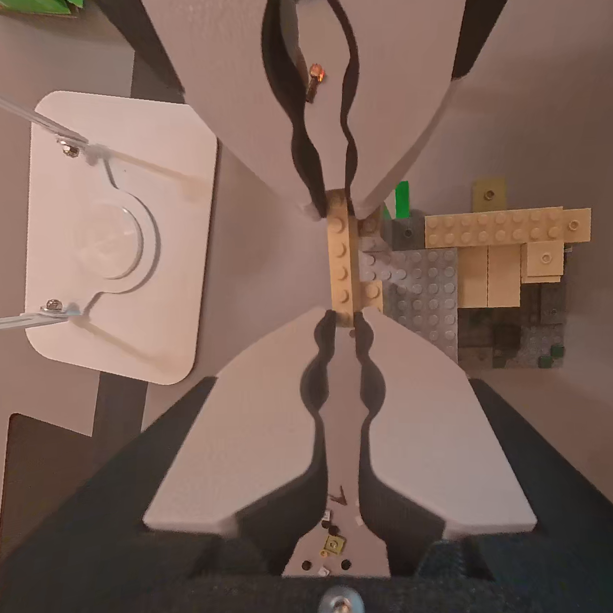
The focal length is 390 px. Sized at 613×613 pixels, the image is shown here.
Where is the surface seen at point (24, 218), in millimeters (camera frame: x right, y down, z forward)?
(-244, -74, 385)

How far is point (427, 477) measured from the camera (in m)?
0.066

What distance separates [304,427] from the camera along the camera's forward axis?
0.259 feet

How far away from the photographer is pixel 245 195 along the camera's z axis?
32.7cm

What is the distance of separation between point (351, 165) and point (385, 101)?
23 millimetres

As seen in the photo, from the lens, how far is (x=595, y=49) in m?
0.253

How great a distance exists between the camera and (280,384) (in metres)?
0.092

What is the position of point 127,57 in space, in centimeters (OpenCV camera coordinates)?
(-13.7, -19.4, 34.9)

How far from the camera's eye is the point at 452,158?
0.281 m

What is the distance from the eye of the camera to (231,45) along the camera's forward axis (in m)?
0.089

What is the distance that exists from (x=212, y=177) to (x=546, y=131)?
246mm

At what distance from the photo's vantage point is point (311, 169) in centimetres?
11.9

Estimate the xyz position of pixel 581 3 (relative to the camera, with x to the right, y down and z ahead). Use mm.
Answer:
(181, -195, 254)

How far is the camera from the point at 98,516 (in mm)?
64
